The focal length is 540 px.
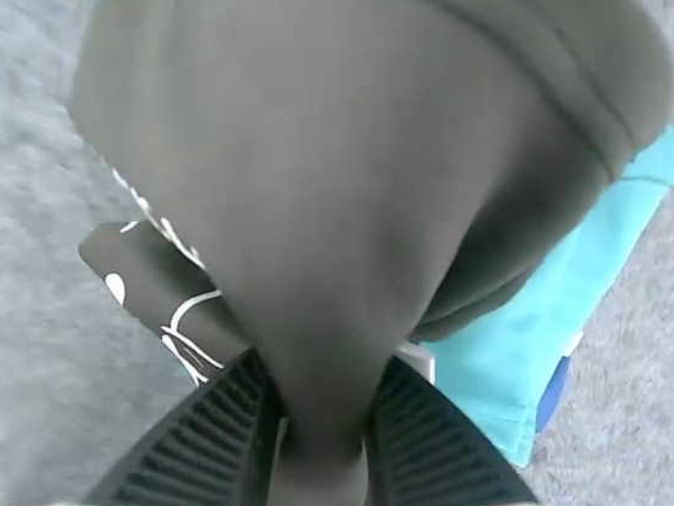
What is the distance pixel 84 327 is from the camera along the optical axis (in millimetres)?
256

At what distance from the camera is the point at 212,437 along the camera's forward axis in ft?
0.310

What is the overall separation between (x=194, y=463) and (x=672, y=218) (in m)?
0.309

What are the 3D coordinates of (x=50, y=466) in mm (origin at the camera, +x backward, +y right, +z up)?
(-262, -134, -100)

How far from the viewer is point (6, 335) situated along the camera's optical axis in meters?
0.250

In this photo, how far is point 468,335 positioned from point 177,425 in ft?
0.479

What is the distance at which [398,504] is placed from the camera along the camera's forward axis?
0.268 ft

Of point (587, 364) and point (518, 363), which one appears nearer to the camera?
point (518, 363)

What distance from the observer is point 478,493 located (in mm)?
82

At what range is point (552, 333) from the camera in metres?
0.217

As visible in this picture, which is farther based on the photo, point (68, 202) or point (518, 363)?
point (68, 202)

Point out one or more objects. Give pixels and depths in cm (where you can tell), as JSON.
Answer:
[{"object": "dark shirt", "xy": [366, 151]}, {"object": "teal shirt", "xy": [534, 333], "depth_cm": 21.6}]

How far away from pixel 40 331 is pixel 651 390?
0.331 meters

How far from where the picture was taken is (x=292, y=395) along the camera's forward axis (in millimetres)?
121

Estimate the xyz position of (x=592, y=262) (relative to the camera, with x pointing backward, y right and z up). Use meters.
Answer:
(-0.214, 0.102, -0.004)

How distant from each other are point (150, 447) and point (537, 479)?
0.288m

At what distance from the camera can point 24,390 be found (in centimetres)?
25.5

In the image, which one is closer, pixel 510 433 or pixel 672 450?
pixel 510 433
